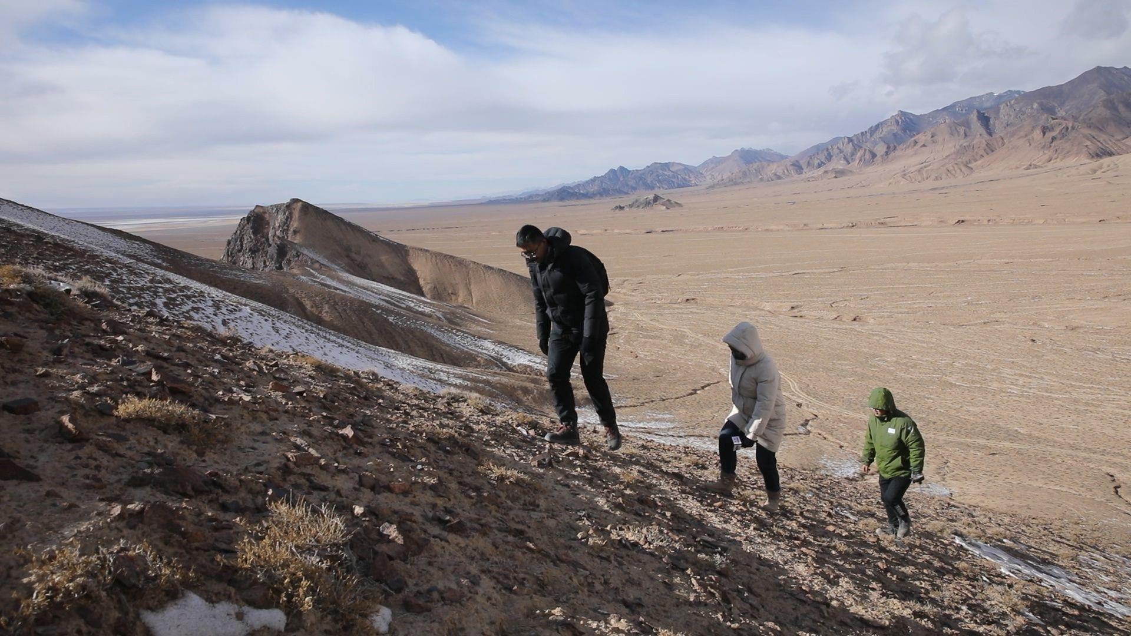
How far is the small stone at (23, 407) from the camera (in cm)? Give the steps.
Edge pixels: (2, 409), (38, 404)
Actual span ≈ 18.4 cm
Span in pixels = √((38 − 2)² + (409 − 404)²) = 36 px
Focal length ≈ 670 px
Depth = focal length × actual span ÷ span in pixels = 670 × 18.4 ÷ 36 = 342.4 cm
